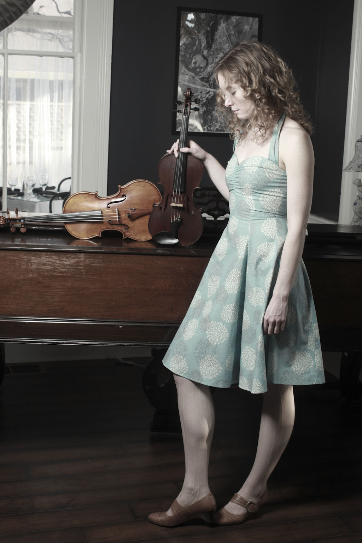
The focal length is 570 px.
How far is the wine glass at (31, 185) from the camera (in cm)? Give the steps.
Edges: (31, 175), (29, 198)
Actual size ≈ 16.7 cm
Apparent size = √((31 - 29)² + (198 - 175)²) = 23 px
Distance from the camera = focal length · actual size / apparent size = 570 · 16.7 / 23 = 413.9 cm
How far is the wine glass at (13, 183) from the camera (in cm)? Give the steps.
Edges: (13, 173), (12, 191)
Actual size ≈ 13.3 cm
Apparent size = √((13 - 12)² + (191 - 173)²) = 18 px
Distance from the camera = focal length · actual size / apparent size = 570 · 13.3 / 18 = 421.2 cm
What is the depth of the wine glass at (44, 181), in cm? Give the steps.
Edges: (44, 172), (44, 190)
Actual size ≈ 13.0 cm
Apparent size = 190 - 172 = 18 px
Distance from the camera = focal length · actual size / apparent size = 570 · 13.0 / 18 = 411.7 cm
